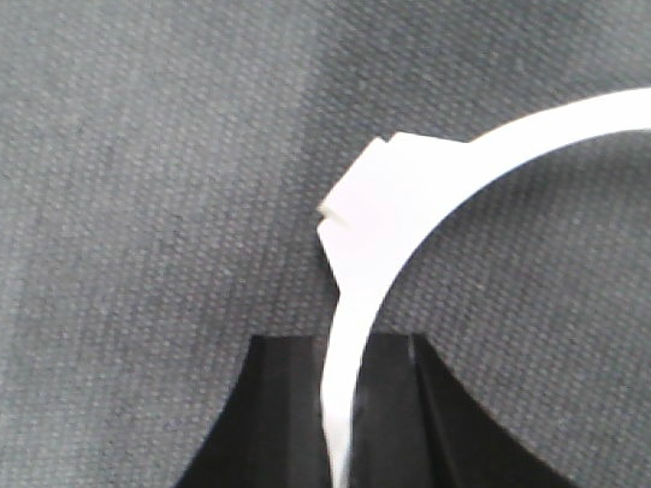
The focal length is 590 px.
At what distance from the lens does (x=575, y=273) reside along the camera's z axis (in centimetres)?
12.5

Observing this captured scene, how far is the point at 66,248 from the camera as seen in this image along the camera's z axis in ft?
0.44

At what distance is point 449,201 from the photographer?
103 mm

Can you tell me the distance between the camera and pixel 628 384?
0.13 meters

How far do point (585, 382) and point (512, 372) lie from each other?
0.050ft

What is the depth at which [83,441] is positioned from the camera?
139mm

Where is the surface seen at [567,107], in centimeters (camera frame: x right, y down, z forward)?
(4.1, -2.3, 10.0)

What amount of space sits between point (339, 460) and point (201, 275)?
0.172ft

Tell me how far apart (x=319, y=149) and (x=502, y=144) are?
0.132 feet

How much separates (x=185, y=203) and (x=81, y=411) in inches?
2.10

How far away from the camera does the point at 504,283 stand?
0.13m

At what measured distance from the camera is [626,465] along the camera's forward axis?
128 millimetres

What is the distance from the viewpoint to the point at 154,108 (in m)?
0.13

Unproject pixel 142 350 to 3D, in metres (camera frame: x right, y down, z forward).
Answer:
(-0.040, 0.024, 0.135)

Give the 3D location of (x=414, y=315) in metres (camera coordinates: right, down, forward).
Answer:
(0.019, 0.015, 0.127)

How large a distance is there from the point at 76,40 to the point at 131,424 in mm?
86

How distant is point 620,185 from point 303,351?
0.240 feet

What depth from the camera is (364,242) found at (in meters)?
0.11
